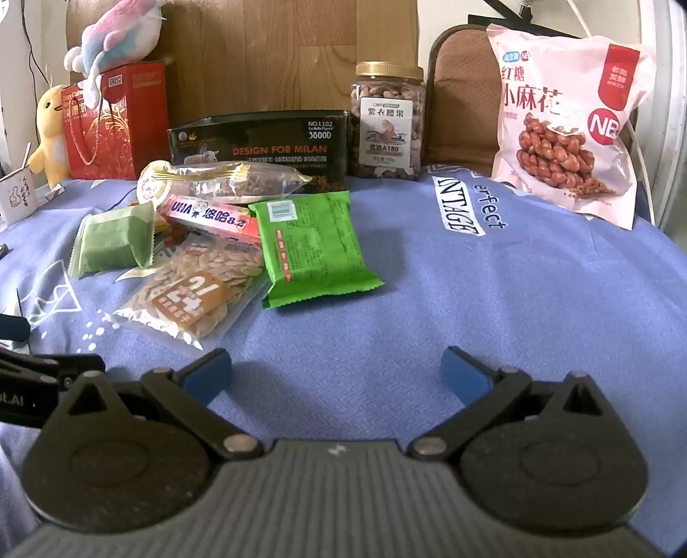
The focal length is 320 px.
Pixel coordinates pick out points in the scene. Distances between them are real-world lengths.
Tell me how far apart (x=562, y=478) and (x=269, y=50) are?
0.518 metres

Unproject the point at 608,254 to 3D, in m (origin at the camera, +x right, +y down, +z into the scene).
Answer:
(0.257, -0.022, 0.225)

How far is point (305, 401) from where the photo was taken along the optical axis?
134 mm

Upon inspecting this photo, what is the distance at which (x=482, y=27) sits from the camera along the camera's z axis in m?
0.291

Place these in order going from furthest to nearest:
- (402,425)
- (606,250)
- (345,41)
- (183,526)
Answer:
(345,41), (606,250), (402,425), (183,526)

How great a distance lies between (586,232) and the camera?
0.833ft

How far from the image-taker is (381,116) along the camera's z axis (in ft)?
1.058

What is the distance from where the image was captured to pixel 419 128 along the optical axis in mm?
334

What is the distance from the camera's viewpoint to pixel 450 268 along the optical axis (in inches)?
8.57

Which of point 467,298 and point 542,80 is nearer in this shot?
point 467,298

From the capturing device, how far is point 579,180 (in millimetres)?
251

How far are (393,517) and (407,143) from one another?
362 mm

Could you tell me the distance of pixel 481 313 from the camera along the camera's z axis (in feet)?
0.594

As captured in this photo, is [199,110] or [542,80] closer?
[542,80]

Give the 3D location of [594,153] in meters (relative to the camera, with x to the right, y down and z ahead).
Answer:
(0.253, -0.124, 0.223)

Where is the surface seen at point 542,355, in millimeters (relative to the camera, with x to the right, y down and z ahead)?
(114, 44, 150)

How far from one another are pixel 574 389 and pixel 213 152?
0.326m

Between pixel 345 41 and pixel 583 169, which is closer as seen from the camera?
pixel 583 169

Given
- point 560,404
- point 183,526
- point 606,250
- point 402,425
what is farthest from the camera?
point 606,250

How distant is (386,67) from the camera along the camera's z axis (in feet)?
0.992

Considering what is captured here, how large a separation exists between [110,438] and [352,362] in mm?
117

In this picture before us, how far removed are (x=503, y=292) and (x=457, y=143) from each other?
0.927 ft

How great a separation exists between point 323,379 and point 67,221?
0.414 metres
